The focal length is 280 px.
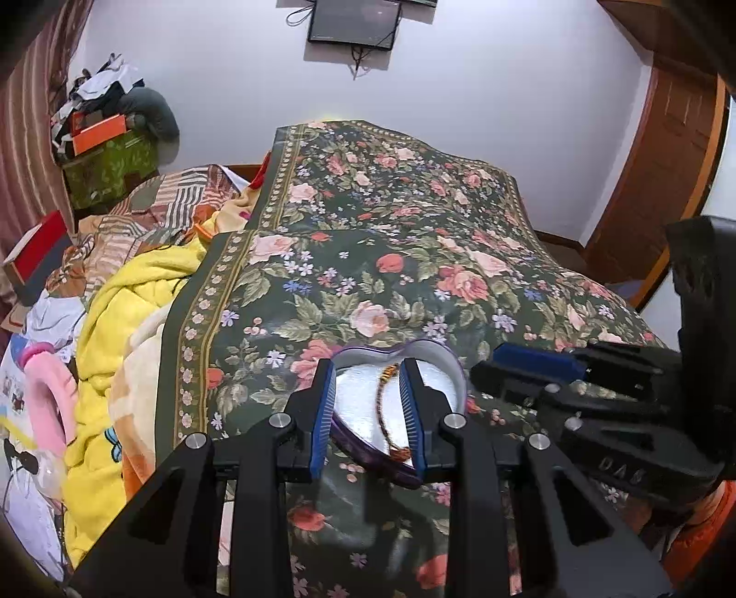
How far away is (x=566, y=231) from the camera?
1.858 m

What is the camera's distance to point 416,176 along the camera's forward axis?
2.107 ft

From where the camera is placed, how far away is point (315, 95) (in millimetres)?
1129

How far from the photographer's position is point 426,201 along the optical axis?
574mm

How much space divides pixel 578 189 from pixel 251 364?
232.1 cm

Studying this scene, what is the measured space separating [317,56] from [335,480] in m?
1.530

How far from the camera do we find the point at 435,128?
130.7 centimetres

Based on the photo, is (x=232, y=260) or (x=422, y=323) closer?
(x=422, y=323)

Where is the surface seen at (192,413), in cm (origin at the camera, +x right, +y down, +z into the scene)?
(-13.7, 9.1, 17.5)

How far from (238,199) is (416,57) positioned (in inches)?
47.14

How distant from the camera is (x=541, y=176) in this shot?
1.520 m

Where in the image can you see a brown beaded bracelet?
(379, 406)

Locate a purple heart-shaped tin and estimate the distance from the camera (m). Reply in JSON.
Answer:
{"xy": [444, 364], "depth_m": 0.198}

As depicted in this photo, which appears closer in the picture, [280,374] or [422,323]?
[280,374]

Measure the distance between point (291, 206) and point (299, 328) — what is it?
12.49 inches

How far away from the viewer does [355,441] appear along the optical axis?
0.480 feet

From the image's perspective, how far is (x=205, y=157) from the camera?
1.246 meters

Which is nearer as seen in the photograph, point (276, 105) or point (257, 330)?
point (257, 330)

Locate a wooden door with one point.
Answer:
[663,184]

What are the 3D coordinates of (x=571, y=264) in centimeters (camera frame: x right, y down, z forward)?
(153.9, -24.2, 174.7)
